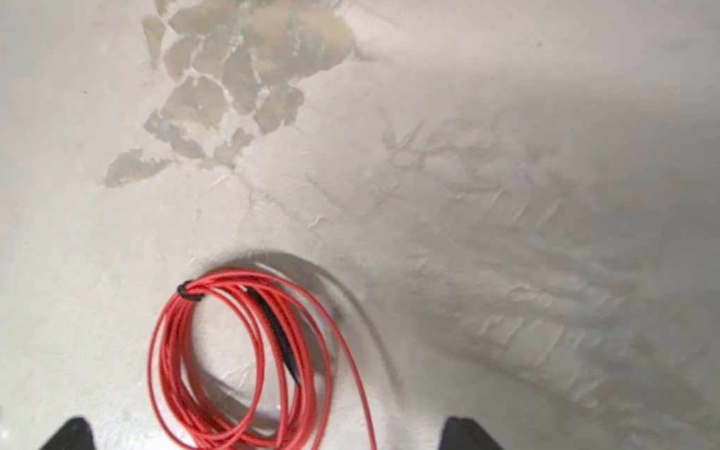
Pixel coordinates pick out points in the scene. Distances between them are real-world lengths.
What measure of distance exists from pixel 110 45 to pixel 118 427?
15.3cm

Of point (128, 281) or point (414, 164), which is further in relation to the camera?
point (128, 281)

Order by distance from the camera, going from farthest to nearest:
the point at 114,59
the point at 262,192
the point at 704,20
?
the point at 114,59 → the point at 262,192 → the point at 704,20

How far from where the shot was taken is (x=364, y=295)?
15.7 cm

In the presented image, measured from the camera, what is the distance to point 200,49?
182 mm

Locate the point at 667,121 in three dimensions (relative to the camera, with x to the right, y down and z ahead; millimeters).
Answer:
(78, -26, 140)

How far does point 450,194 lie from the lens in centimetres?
15.2

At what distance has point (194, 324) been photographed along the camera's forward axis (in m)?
0.172

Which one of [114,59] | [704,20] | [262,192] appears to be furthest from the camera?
[114,59]

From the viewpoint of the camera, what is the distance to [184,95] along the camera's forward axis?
0.596 ft

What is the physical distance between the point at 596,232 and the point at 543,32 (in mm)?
56

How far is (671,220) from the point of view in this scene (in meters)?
0.138

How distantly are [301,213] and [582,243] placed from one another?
8.3 cm

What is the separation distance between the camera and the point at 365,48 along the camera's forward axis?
163mm

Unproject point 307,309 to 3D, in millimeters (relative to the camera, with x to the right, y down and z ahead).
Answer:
(-19, 26, 162)

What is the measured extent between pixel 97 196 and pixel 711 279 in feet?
0.677

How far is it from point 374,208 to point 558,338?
0.060 metres

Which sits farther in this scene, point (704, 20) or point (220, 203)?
point (220, 203)

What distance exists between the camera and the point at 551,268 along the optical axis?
144 mm

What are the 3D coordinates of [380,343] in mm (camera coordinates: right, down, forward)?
(5, 34, 154)

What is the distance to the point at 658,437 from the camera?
13.5 centimetres

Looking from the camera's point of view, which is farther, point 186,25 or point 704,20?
point 186,25

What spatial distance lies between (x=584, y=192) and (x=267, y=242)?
97 mm
